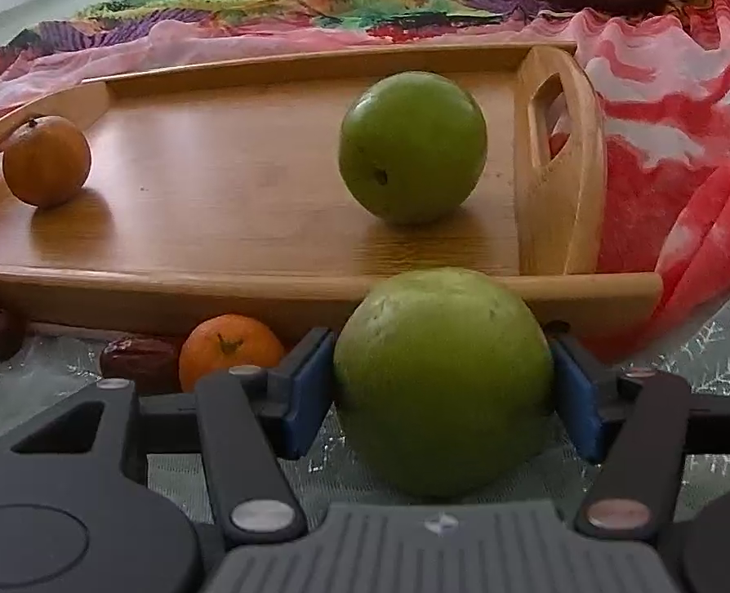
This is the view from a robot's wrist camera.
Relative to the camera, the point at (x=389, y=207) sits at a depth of 22.8 cm.
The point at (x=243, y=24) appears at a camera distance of 57.1 cm.
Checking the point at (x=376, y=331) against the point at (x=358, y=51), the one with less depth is the point at (x=376, y=331).
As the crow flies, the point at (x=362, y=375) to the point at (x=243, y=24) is 55.1 cm.
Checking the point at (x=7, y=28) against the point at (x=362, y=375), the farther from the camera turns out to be the point at (x=7, y=28).
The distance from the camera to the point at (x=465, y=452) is 11.7 cm.
